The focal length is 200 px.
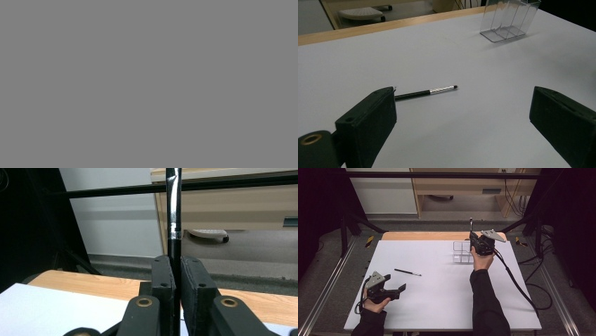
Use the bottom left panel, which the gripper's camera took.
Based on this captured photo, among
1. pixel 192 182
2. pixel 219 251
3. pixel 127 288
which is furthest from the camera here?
pixel 219 251

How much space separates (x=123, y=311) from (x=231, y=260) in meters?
1.362

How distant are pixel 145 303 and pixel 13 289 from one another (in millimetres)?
584

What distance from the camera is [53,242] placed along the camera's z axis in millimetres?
1490

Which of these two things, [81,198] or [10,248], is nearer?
[10,248]

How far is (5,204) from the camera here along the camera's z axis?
1.282m

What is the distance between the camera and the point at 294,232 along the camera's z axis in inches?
69.21

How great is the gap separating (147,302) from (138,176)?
138.4cm

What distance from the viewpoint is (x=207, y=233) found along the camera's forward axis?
1810 mm

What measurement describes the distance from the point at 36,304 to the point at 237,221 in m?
1.219

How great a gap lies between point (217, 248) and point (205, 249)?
11.3cm

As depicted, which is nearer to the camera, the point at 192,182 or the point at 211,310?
the point at 211,310

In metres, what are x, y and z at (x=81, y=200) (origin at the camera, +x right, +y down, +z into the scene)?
(-0.538, -0.410, 1.593)

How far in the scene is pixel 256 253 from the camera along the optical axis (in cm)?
157.5

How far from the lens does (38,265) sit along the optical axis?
1496 mm

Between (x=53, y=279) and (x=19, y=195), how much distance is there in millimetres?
1048

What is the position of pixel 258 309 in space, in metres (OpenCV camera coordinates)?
(0.208, 0.109, 0.354)

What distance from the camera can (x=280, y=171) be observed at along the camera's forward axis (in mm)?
996

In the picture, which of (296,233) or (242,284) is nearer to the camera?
(242,284)

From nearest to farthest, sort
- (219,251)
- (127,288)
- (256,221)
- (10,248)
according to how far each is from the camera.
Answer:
(127,288) → (256,221) → (10,248) → (219,251)

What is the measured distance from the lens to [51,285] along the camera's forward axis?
54.4 centimetres

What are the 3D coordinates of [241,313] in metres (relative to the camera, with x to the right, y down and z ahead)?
(0.030, 0.020, 0.061)

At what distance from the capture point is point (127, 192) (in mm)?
1076
